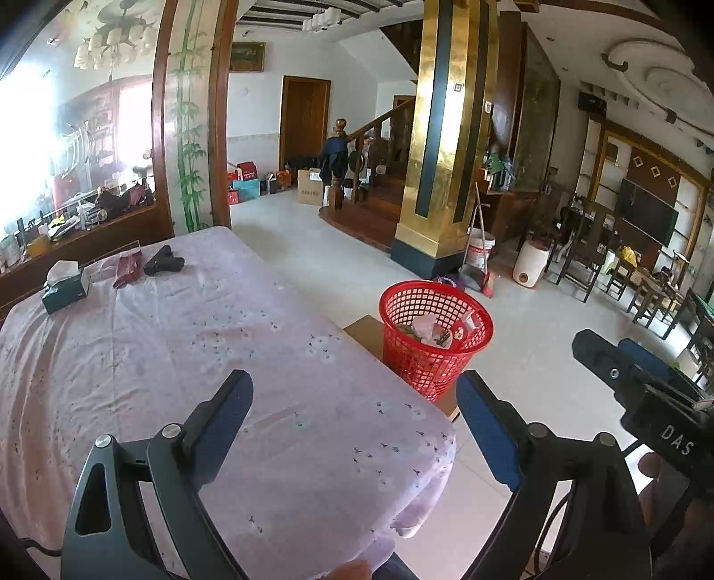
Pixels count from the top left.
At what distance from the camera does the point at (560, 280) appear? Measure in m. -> 2.45 m.
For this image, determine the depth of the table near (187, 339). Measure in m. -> 0.40 m.
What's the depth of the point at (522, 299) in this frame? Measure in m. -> 2.09 m.
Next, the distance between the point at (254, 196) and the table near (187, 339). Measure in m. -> 4.06 m.
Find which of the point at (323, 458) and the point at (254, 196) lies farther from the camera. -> The point at (254, 196).
